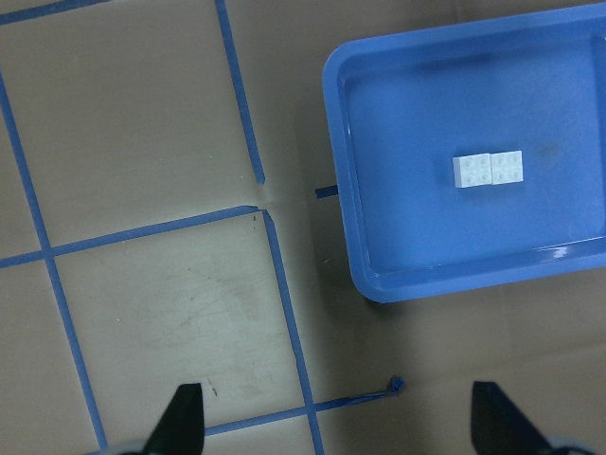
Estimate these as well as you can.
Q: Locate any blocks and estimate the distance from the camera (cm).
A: x=488, y=171, 46 centimeters
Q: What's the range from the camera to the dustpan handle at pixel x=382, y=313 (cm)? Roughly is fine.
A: I can't tell, because I don't see any dustpan handle.
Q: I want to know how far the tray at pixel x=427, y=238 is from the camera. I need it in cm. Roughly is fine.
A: 49 centimeters.
